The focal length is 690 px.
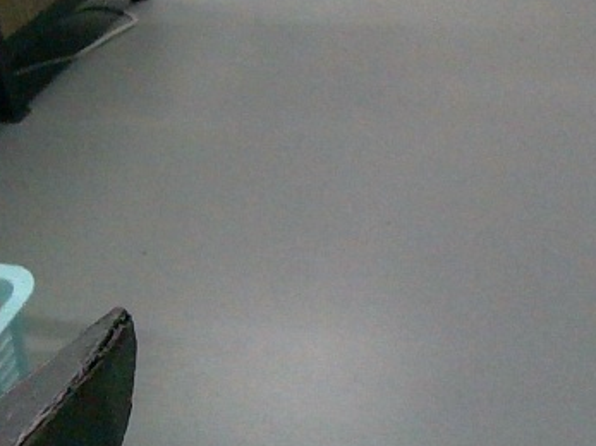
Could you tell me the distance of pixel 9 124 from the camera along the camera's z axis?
131.7cm

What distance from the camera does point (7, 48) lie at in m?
1.241

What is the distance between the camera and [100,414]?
9.0cm

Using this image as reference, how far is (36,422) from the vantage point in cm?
7.8

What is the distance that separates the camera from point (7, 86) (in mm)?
1258
